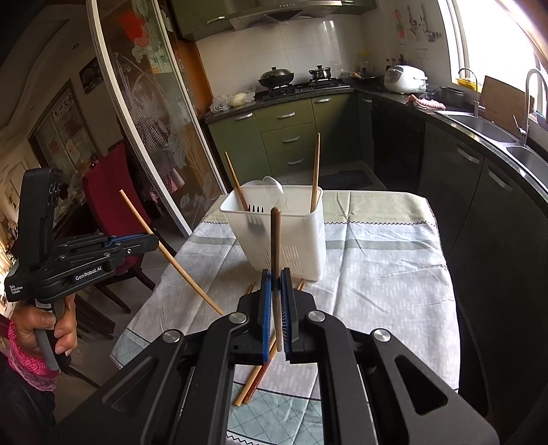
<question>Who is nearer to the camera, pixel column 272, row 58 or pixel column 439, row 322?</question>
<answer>pixel column 439, row 322</answer>
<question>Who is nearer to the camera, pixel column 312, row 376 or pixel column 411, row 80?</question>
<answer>pixel column 312, row 376</answer>
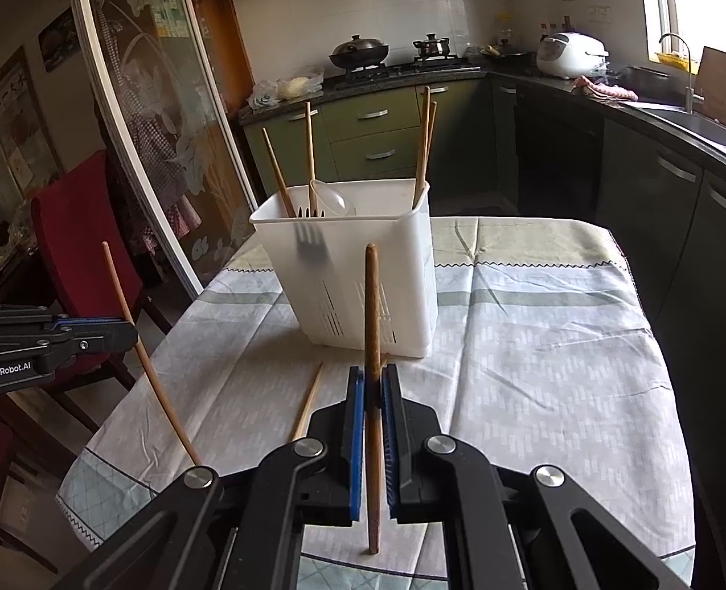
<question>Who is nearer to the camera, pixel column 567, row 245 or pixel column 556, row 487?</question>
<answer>pixel column 556, row 487</answer>
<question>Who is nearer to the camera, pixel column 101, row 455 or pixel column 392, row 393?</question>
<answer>pixel column 392, row 393</answer>
